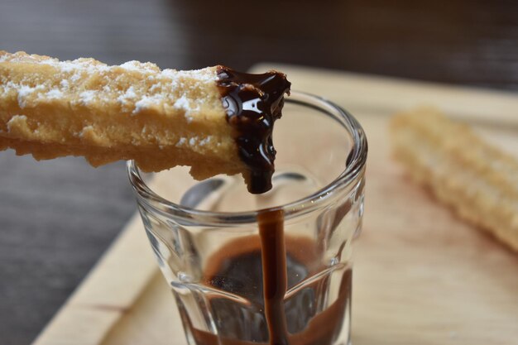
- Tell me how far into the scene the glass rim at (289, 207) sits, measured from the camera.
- 8.3 inches
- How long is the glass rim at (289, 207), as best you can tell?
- 1.9 inches
